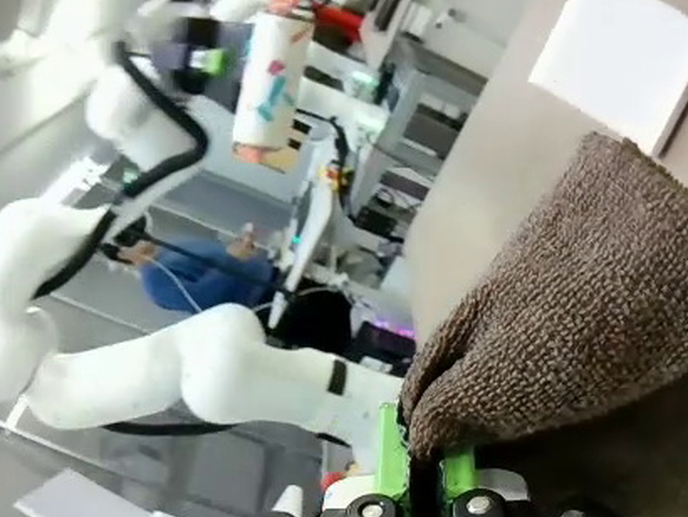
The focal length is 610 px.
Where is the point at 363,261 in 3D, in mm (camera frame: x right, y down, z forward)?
(78, 10, 2418)

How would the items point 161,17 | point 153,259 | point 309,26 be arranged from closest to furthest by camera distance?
point 309,26
point 161,17
point 153,259

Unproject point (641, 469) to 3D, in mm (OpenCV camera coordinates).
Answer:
(69, 47, 123)

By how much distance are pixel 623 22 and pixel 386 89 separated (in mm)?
1946

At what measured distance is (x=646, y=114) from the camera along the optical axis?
0.400 meters

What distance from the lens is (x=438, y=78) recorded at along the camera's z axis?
6.978ft

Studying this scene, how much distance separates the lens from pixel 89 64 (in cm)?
388.6

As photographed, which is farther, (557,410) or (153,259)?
(153,259)

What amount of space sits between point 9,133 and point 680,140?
3.492 metres

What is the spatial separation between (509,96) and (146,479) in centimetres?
319.0

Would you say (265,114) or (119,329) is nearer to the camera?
(265,114)

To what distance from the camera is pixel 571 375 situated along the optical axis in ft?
0.343

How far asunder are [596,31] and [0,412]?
342.3 centimetres

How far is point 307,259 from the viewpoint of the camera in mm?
2280

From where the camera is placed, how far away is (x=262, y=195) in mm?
5614

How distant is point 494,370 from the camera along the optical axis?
11.1 centimetres

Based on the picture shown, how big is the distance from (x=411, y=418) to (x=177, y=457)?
365.5cm

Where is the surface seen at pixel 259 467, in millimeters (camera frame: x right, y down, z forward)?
(-513, 1296, 3624)

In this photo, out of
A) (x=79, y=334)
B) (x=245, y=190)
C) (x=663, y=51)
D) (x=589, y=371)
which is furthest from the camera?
(x=245, y=190)

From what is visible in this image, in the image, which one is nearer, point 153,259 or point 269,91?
point 269,91

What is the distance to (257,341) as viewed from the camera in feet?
2.662

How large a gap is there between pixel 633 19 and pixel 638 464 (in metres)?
0.373

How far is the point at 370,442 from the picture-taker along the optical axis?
0.844 m
